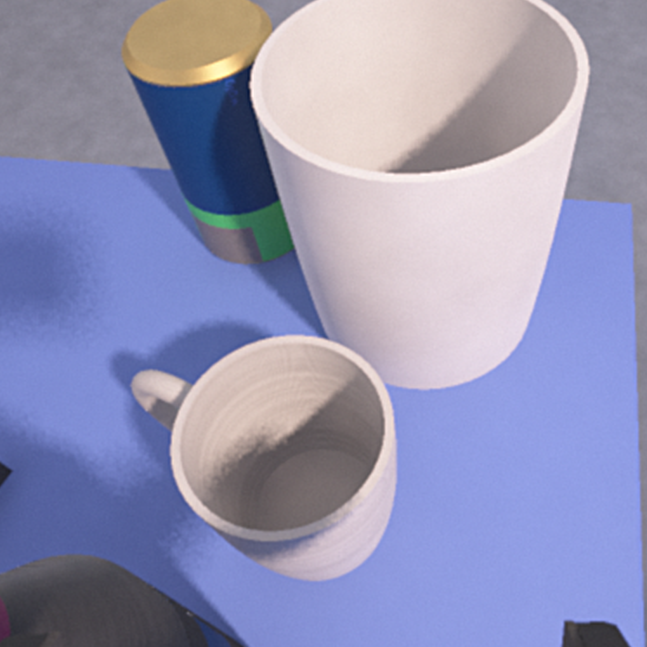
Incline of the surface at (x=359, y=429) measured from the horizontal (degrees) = 83
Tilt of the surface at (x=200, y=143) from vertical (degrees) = 0
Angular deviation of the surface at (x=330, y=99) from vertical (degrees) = 1
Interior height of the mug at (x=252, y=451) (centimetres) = 7.9
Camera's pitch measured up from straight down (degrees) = 36
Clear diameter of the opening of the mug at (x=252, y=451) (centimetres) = 6.9
